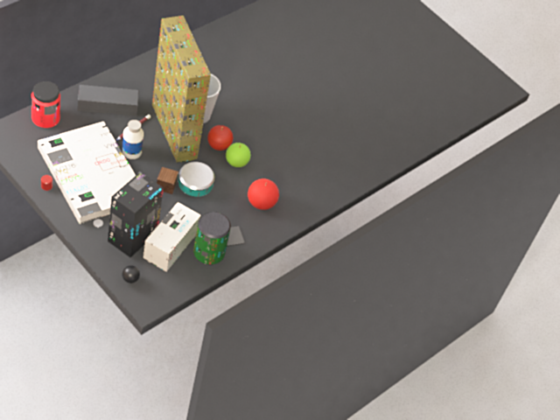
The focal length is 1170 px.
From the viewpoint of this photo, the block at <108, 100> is 2.9 meters away.
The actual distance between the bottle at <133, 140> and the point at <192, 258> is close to 0.3 meters.
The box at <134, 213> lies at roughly 2.5 meters from the camera.
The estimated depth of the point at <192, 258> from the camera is 2.7 meters.
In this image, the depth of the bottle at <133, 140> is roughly 2.8 meters.
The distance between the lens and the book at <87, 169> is 2.8 meters.
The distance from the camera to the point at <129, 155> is 2.8 meters.
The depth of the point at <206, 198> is 2.8 meters.
